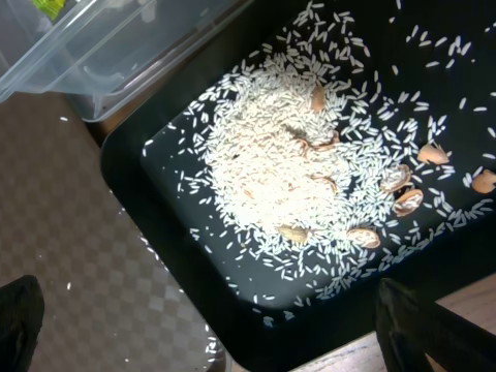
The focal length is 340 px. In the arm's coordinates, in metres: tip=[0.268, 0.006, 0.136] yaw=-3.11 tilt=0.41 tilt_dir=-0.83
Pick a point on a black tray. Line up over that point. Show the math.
Black tray: pixel (469, 253)
Where the gripper would land: (260, 210)
Gap right in the image ≈ 0.119 m
Gap up in the image ≈ -0.015 m
Image right, in the arm's axes = (cos(yaw), sin(yaw)) = (cos(-3.11), sin(-3.11)) = (-1.000, -0.032)
Image up, in the arm's axes = (-sin(yaw), cos(yaw)) = (0.032, -1.000)
Move = gap right × image right + gap up × image up = 0.119 × (-1.000, -0.032) + (-0.015) × (0.032, -1.000) = (-0.119, 0.011) m
Goal = tip + move = (0.268, 0.006) + (-0.119, 0.011) = (0.149, 0.017) m
Length of the move = √((-0.119)² + 0.011²) = 0.120 m
Lined up already (within 0.02 m)? 0.120 ≥ 0.02, so no
